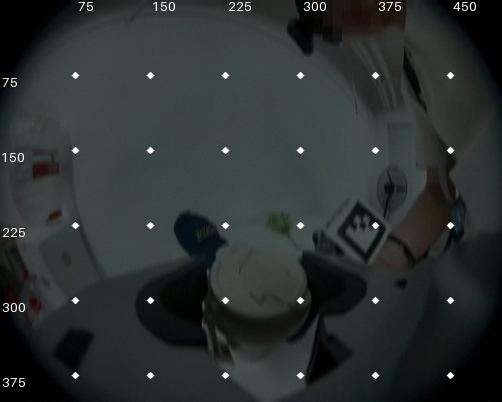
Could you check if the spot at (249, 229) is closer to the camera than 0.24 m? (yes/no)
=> no
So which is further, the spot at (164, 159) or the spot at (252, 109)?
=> the spot at (252, 109)
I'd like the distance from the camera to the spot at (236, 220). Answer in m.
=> approx. 0.611 m
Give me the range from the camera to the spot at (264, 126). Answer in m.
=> approx. 0.586 m
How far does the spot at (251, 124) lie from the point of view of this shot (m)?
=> approx. 0.554 m
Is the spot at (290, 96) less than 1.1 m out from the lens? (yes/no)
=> yes
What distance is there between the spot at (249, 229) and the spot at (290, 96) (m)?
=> approx. 0.863 m
